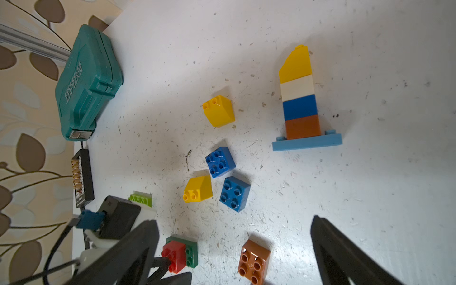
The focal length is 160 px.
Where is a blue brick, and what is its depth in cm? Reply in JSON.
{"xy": [220, 162], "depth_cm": 21.9}
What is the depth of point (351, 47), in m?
0.175
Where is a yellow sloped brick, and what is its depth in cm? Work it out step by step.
Location: (218, 110)
Endpoints: (213, 97), (225, 124)
Apparent size = sqrt((225 - 213)^2 + (124 - 97)^2) = 30 px
Real size ≈ 4.0 cm
Depth = focal length * real size / apparent size = 160 * 4.0 / 30 = 21.3 cm
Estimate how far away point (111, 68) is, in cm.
38.0
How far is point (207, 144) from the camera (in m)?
0.260
